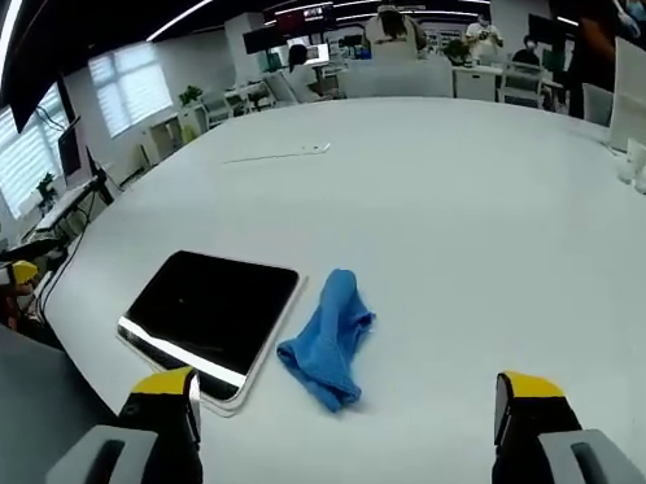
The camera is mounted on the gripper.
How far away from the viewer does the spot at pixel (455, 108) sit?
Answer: 0.759 meters
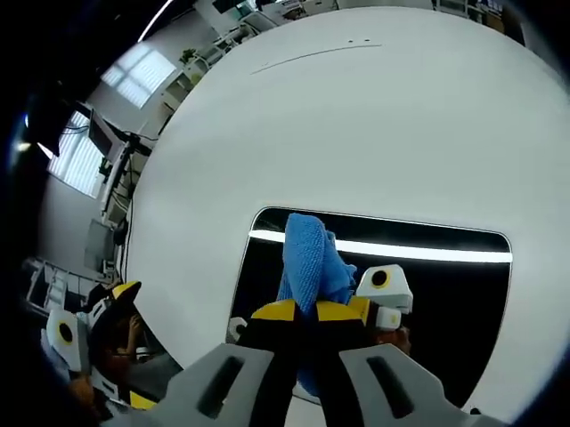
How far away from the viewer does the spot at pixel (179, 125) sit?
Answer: 0.452 meters
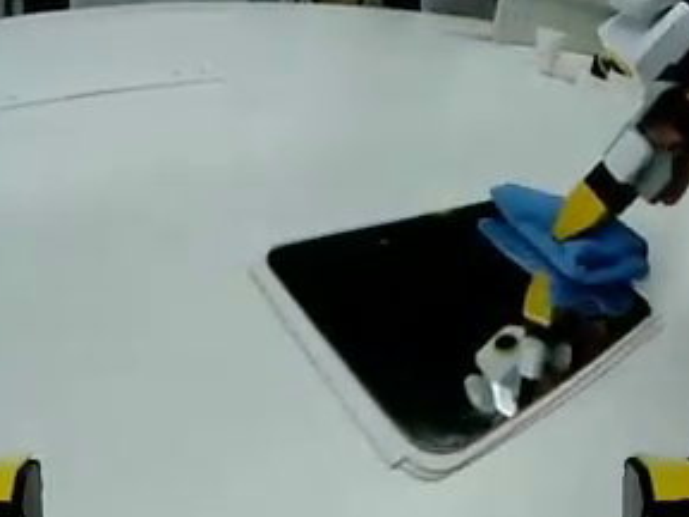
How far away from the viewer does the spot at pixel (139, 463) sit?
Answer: 0.181 meters
